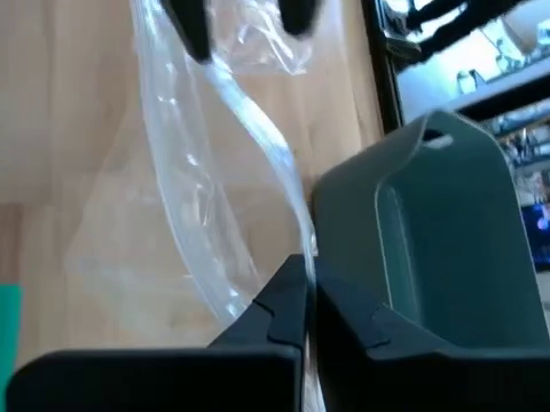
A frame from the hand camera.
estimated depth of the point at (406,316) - 39.2 centimetres
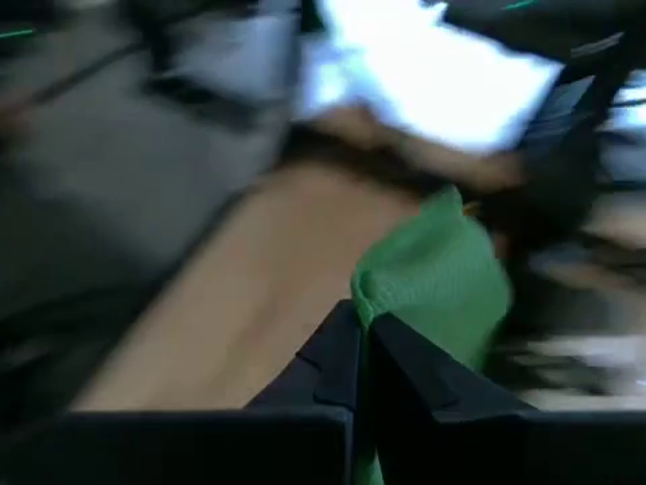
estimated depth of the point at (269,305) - 50.4 centimetres
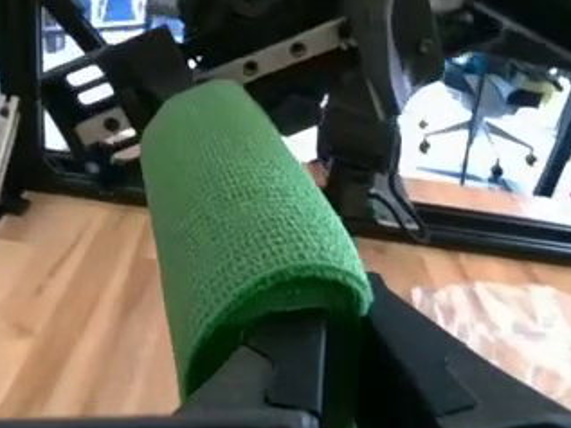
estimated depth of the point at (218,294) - 8.6 centimetres
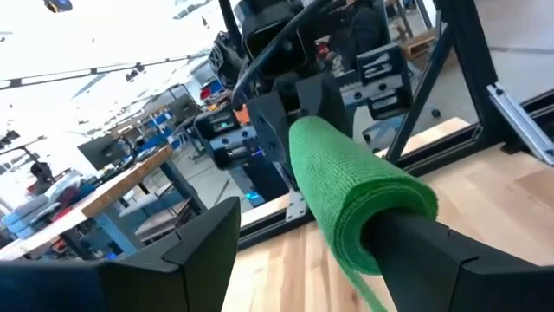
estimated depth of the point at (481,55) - 44.9 centimetres
